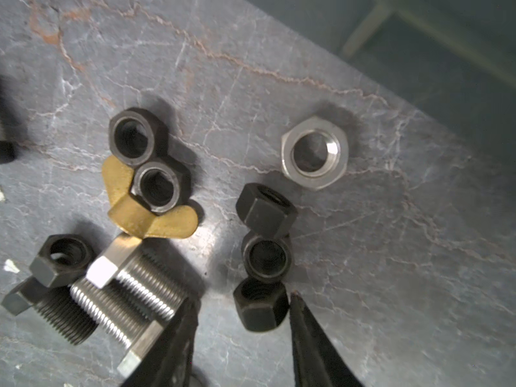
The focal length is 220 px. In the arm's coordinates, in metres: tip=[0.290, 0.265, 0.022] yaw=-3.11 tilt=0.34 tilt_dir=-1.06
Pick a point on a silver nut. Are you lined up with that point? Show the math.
Silver nut: pixel (313, 152)
Spot straight below the gripper: (247, 315)
Error right in the picture ≈ 0.025 m
Error up in the picture ≈ 0.064 m
Picture right, in the arm's axes = (cos(yaw), sin(yaw)) = (cos(-3.11), sin(-3.11)) = (-1.000, -0.032)
Picture up, in the arm's axes = (-sin(yaw), cos(yaw)) = (0.032, -1.000)
Move = error right × picture right + error up × picture up = 0.025 × (-1.000, -0.032) + 0.064 × (0.032, -1.000) = (-0.023, -0.065) m
Target = tip + move = (0.290, 0.265) + (-0.023, -0.065) = (0.267, 0.200) m
Distance to move = √((-0.023)² + (-0.065)²) = 0.069 m
Lined up (within 0.02 m)? 0.069 ≥ 0.02, so no
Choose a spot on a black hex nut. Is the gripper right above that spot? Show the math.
Black hex nut: pixel (260, 306)
Spot straight below the gripper: (247, 315)
Error right in the picture ≈ 0.005 m
Error up in the picture ≈ 0.008 m
Picture right, in the arm's axes = (cos(yaw), sin(yaw)) = (cos(-3.11), sin(-3.11)) = (-1.000, -0.032)
Picture up, in the arm's axes = (-sin(yaw), cos(yaw)) = (0.032, -1.000)
Move = error right × picture right + error up × picture up = 0.005 × (-1.000, -0.032) + 0.008 × (0.032, -1.000) = (-0.005, -0.008) m
Target = tip + move = (0.290, 0.265) + (-0.005, -0.008) = (0.285, 0.257) m
Distance to move = √((-0.005)² + (-0.008)²) = 0.009 m
Lined up (within 0.02 m)? 0.009 < 0.02, so yes
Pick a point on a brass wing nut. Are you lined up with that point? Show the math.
Brass wing nut: pixel (151, 214)
Spot straight below the gripper: (247, 315)
Error right in the picture ≈ -0.043 m
Error up in the picture ≈ 0.039 m
Picture right, in the arm's axes = (cos(yaw), sin(yaw)) = (cos(-3.11), sin(-3.11)) = (-1.000, -0.032)
Picture up, in the arm's axes = (-sin(yaw), cos(yaw)) = (0.032, -1.000)
Move = error right × picture right + error up × picture up = -0.043 × (-1.000, -0.032) + 0.039 × (0.032, -1.000) = (0.044, -0.038) m
Target = tip + move = (0.290, 0.265) + (0.044, -0.038) = (0.334, 0.227) m
Distance to move = √(0.044² + (-0.038)²) = 0.058 m
Lined up (within 0.02 m)? 0.058 ≥ 0.02, so no
